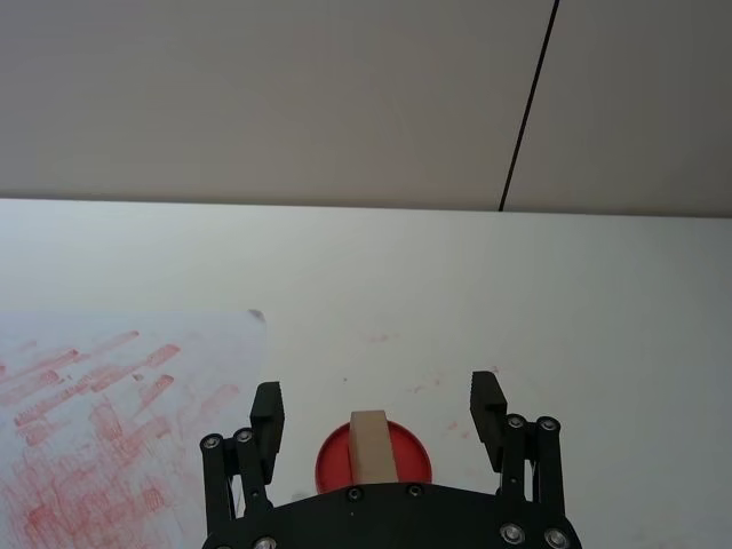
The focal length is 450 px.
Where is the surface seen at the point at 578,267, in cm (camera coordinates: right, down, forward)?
(19.7, -0.7, 41.3)

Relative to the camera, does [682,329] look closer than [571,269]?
Yes

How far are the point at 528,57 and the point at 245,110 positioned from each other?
249 mm

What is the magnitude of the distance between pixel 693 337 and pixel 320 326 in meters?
0.293

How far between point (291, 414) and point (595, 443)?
7.40 inches

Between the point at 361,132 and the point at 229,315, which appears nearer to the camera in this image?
the point at 229,315

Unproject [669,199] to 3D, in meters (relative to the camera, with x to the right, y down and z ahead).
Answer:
(0.327, -0.081, 0.479)

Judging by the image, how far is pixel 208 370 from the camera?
29.9 centimetres

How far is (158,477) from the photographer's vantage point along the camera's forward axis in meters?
0.240

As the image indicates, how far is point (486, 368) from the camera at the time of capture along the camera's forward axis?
31.6 cm

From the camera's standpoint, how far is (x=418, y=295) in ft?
1.226

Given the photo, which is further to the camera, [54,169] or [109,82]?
[54,169]

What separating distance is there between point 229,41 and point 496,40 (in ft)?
0.716

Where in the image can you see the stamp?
(368,450)

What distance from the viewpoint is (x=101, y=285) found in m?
0.357

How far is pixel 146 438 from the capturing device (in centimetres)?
25.7

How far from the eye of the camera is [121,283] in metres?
0.361

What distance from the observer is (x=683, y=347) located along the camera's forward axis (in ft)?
1.129
